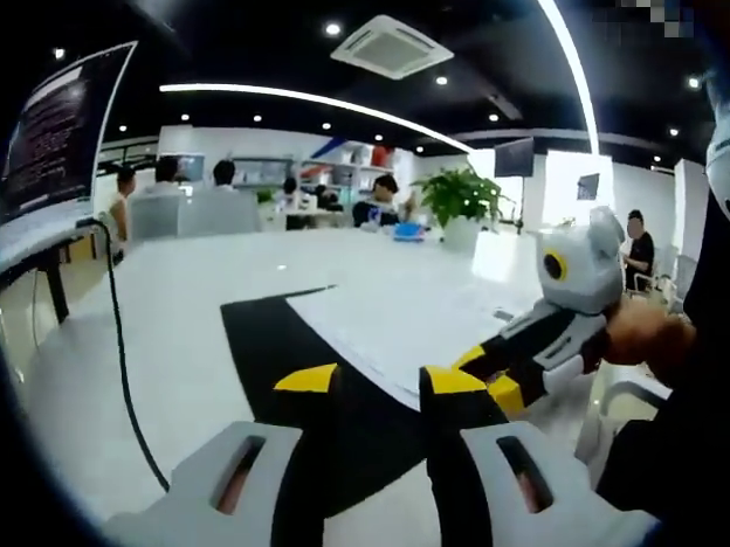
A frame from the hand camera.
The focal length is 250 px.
Straight-line distance, the surface at 558,199 to the surface at 288,401: 18.1 feet.
Straight-line distance, the surface at 539,94 to the surface at 525,120: 3.9 feet.
Straight-line distance, the surface at 167,202 to the surface at 268,89: 9.6 feet.
Along the camera's viewing axis, the surface at 539,94 is 7.7 feet out.
The distance between the camera and the surface at 558,199 comes out to 12.0 feet.
Along the camera's viewing axis, the surface at 167,202 is 3.2 feet out.
Of the surface at 288,401 and the surface at 268,89, the camera is farther from the surface at 268,89.
Depth comparison of the surface at 436,132 and the surface at 525,120: the farther is the surface at 436,132.
